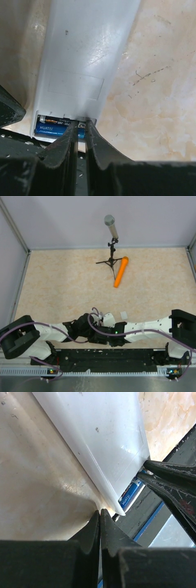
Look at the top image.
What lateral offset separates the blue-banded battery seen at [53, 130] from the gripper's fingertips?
23 millimeters to the left.
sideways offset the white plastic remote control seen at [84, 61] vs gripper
3 millimeters to the right.
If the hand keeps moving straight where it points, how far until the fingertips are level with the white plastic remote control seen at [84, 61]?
16 millimeters.
